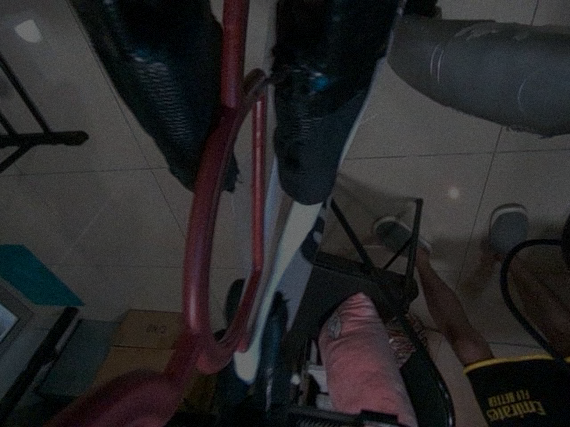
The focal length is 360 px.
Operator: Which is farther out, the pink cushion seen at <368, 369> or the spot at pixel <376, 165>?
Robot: spot at pixel <376, 165>
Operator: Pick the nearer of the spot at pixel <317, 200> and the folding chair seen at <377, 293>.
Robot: spot at pixel <317, 200>
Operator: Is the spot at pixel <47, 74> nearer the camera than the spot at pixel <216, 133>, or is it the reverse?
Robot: spot at pixel <216, 133>
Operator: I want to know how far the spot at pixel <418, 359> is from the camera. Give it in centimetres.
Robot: 80.8
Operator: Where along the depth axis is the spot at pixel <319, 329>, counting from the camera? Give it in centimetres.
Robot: 108.9
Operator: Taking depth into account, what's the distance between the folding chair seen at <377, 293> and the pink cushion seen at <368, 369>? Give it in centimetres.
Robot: 19.8
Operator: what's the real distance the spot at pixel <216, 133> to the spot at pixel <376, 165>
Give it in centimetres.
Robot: 106.4
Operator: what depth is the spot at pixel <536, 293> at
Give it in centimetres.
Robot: 111.1
